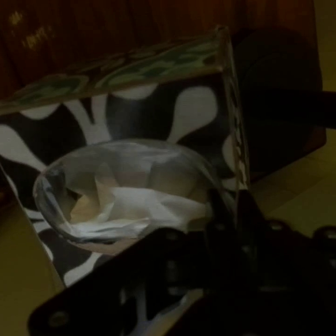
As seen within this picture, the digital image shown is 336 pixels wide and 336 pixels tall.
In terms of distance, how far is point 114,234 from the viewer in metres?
0.165

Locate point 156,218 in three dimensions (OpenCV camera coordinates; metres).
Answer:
(-0.006, 0.023, 0.159)

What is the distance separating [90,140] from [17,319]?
351 mm

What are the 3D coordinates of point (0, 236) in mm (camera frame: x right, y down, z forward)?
(-312, 129, 640)

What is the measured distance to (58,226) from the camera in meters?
0.172

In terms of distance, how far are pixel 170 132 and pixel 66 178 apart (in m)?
0.056

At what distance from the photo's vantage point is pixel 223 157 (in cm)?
15.2

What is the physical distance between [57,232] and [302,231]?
0.270 meters

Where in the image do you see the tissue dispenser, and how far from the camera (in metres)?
(148, 111), 0.145 metres

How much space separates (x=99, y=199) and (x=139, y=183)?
21 millimetres

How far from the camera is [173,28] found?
0.336 metres

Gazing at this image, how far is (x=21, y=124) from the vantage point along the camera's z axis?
154mm

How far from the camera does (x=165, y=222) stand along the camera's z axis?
0.159 meters

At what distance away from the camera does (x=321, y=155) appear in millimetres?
486

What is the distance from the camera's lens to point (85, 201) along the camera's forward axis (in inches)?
6.46

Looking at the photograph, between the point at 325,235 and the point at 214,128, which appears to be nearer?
the point at 325,235

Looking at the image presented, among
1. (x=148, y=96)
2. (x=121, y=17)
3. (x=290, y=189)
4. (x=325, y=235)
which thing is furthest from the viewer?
(x=290, y=189)
